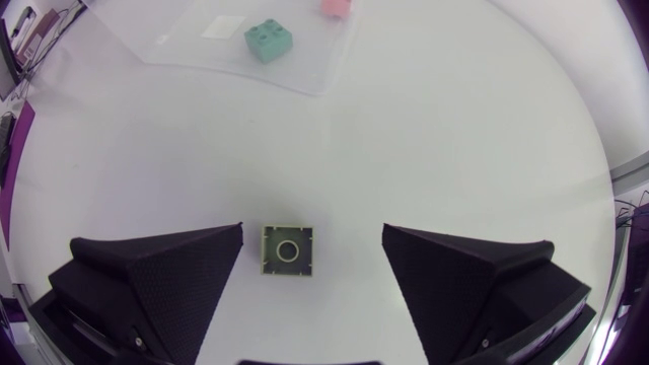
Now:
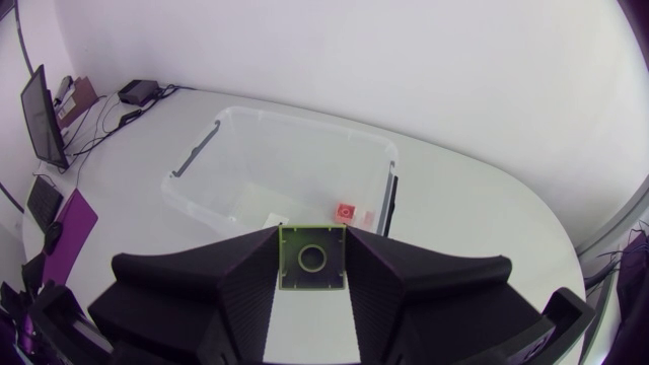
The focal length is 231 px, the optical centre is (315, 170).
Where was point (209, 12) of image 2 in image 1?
out of view
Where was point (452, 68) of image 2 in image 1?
out of view
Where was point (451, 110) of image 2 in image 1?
out of view
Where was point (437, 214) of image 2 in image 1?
[477, 42]
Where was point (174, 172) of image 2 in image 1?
out of view
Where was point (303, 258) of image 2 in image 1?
moved
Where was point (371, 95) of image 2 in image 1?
out of view
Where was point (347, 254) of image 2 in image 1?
on the gripper
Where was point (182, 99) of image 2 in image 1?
out of view
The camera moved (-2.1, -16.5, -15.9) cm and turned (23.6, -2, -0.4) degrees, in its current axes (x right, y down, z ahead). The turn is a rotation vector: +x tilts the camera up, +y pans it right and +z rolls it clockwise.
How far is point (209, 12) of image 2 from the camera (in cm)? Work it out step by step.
Match in image 1: out of view, so can't triangulate
Depth ≈ 49.0 cm
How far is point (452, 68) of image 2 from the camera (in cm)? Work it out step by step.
Match in image 1: out of view, so can't triangulate
Depth ≈ 39.9 cm
